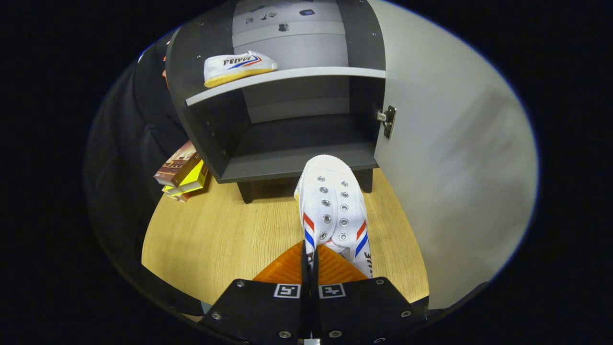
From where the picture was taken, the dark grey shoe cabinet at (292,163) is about 32.4 cm away.
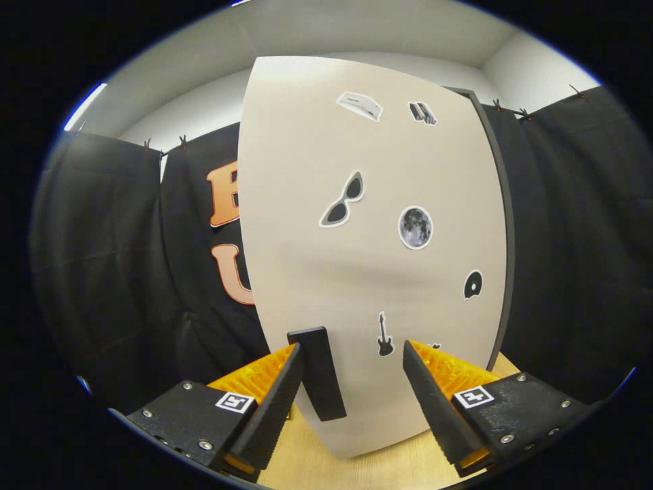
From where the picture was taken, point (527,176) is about 61.9 cm away.
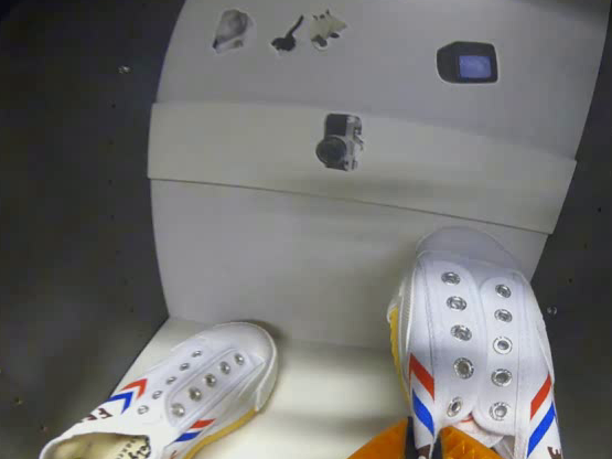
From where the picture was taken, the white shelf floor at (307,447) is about 20.9 cm away.
